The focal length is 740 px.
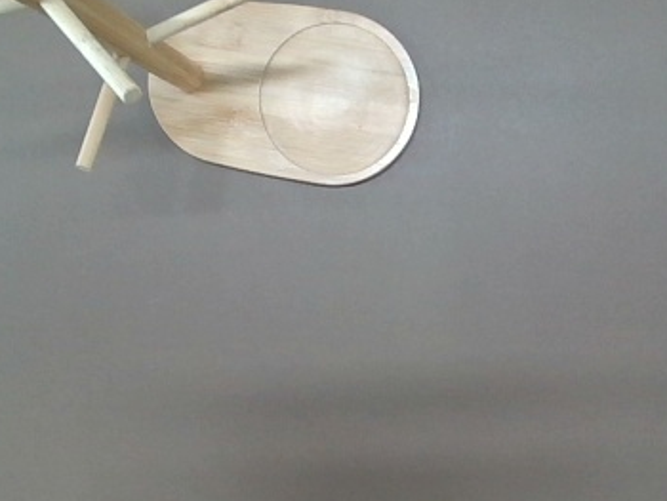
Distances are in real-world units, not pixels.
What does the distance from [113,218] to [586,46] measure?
40.7 centimetres

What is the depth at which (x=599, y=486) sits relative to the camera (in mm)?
588

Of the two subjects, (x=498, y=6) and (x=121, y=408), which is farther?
(x=121, y=408)

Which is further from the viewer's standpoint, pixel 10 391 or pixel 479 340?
pixel 10 391

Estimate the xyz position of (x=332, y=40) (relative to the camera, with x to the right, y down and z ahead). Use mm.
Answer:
(0, -164, 594)

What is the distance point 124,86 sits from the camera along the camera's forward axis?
1.348ft

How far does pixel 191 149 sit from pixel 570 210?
309 mm

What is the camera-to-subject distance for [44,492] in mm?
647

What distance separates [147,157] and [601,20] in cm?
37.9

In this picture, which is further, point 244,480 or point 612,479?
point 244,480

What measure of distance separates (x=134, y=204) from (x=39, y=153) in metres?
0.090

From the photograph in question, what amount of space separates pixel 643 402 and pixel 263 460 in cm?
32.0

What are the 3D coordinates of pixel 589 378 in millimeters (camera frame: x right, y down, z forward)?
(211, 105, 586)

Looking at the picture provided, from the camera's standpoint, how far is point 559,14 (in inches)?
22.80

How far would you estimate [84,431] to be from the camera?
0.641 meters

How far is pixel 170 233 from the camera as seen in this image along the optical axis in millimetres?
625

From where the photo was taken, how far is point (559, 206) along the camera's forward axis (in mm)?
585

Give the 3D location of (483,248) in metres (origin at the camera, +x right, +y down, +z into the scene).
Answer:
(0.122, -0.001, 0.594)

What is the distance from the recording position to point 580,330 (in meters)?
0.586

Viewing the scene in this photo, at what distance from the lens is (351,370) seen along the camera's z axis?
2.002 ft

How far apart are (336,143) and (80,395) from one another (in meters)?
0.304
